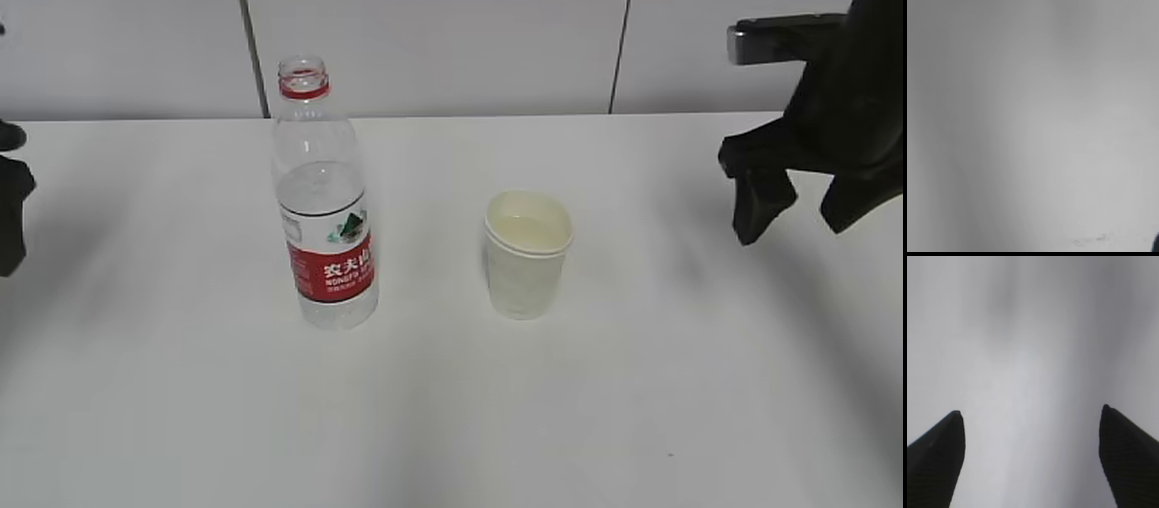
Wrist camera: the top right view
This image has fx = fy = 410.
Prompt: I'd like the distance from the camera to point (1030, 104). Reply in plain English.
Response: From the viewpoint of this photo, point (1030, 104) is 23.0 cm away.

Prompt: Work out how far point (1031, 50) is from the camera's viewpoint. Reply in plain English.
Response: Looking through the camera, point (1031, 50) is about 22.3 cm away.

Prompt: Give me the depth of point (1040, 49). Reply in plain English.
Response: The distance between the lens and point (1040, 49) is 22.3 cm.

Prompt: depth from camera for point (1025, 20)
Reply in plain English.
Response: From where the picture was taken, point (1025, 20) is about 22.0 cm away.

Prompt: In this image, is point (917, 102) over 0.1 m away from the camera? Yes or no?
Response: yes

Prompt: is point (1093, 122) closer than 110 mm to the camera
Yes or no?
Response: no

